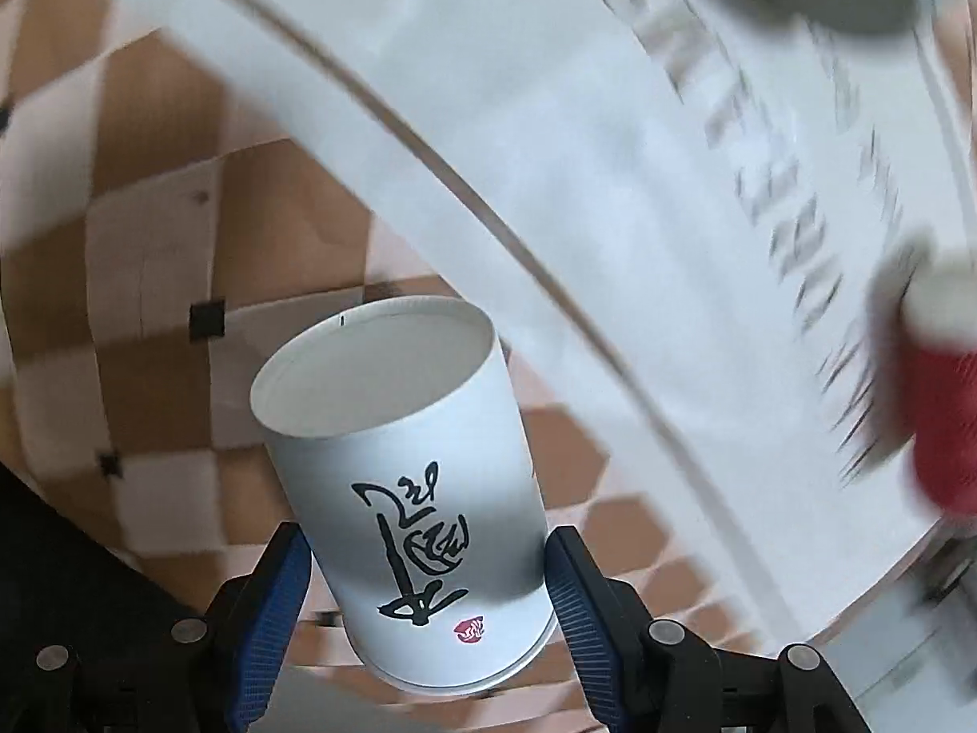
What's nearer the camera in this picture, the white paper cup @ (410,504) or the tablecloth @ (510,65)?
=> The white paper cup
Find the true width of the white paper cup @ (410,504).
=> Roughly 5.3 centimetres
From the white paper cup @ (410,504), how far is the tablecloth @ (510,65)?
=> Roughly 13.5 centimetres
